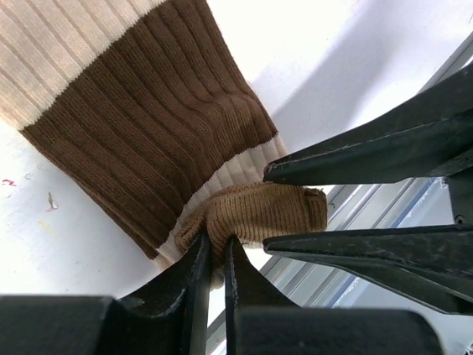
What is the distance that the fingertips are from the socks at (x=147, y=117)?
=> Estimated at 2.4 inches.
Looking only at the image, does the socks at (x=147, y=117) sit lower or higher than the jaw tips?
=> In the image, the socks at (x=147, y=117) appears higher than the jaw tips.
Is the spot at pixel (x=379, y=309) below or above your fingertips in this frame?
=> In the frame, the spot at pixel (x=379, y=309) is below the fingertips.
